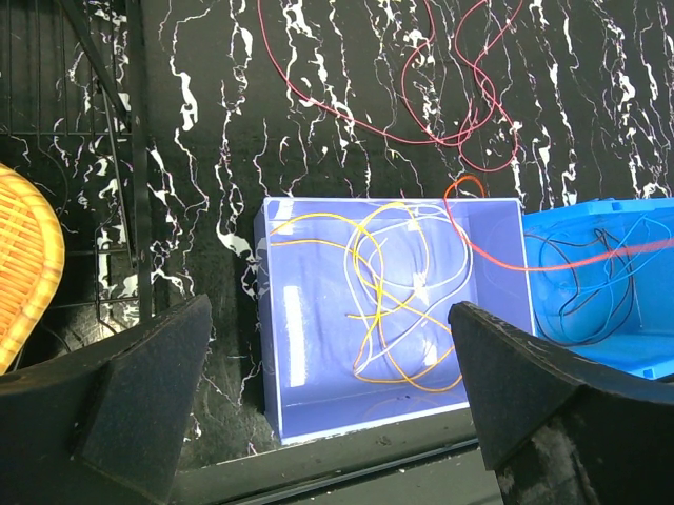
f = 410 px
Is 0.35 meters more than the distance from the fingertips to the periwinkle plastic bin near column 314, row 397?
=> yes
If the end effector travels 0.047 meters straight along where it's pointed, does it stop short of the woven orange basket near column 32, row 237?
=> yes
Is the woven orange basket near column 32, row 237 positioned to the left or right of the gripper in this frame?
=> For the woven orange basket near column 32, row 237, it's left.
